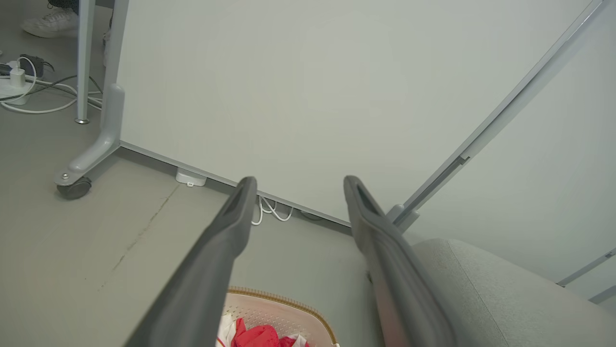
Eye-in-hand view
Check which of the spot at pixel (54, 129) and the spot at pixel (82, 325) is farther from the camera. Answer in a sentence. That's the spot at pixel (54, 129).
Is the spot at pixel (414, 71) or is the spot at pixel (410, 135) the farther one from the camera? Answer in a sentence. The spot at pixel (410, 135) is the farther one.
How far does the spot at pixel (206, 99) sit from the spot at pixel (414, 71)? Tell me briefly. Roughly 55.5 centimeters.
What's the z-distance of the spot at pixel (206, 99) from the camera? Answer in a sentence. The depth is 62.6 centimeters.
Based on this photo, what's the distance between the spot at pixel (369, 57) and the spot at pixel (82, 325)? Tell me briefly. Straight line: 82.0 centimeters.
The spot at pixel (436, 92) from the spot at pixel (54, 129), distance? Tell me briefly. Roughly 113.9 centimeters in a straight line.
